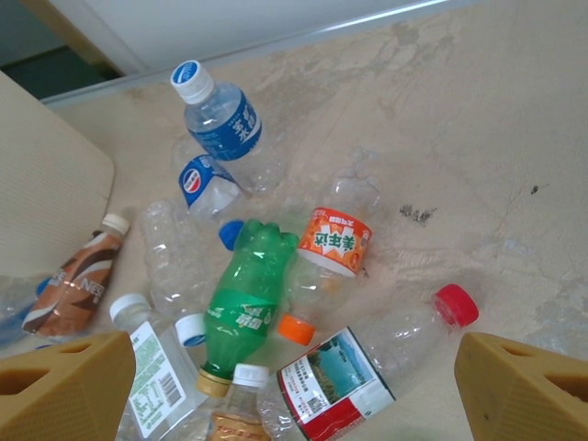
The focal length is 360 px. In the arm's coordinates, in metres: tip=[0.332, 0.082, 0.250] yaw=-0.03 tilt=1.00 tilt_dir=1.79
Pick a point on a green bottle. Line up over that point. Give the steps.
Green bottle: at (243, 303)
Going straight down, the gripper lands at: (404, 388)
Error right in the picture ≈ -0.119 m
Error up in the picture ≈ 0.066 m
Picture right, in the arm's axes = (cos(yaw), sin(yaw)) = (cos(-0.03), sin(-0.03)) = (1.000, -0.030)
Picture up, in the arm's axes = (-sin(yaw), cos(yaw)) = (0.030, 1.000)
Move = error right * picture right + error up * picture up = -0.119 * (1.000, -0.030) + 0.066 * (0.030, 1.000) = (-0.117, 0.070) m
Goal = tip + move = (0.332, 0.082) + (-0.117, 0.070) = (0.215, 0.152) m
Distance to move = sqrt((-0.117)^2 + 0.070^2) = 0.136 m
Lined up before moving (within 0.02 m)? 0.136 >= 0.02, so no
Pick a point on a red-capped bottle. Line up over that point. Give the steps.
Red-capped bottle: at (386, 354)
Going straight down, the gripper lands at: (404, 388)
Error right in the picture ≈ -0.004 m
Error up in the picture ≈ 0.021 m
Picture right, in the arm's axes = (cos(yaw), sin(yaw)) = (cos(-0.03), sin(-0.03)) = (1.000, -0.030)
Picture up, in the arm's axes = (-sin(yaw), cos(yaw)) = (0.030, 1.000)
Move = error right * picture right + error up * picture up = -0.004 * (1.000, -0.030) + 0.021 * (0.030, 1.000) = (-0.003, 0.021) m
Goal = tip + move = (0.332, 0.082) + (-0.003, 0.021) = (0.329, 0.103) m
Distance to move = sqrt((-0.003)^2 + 0.021^2) = 0.021 m
Lined up before moving (within 0.02 m)? 0.021 >= 0.02, so no
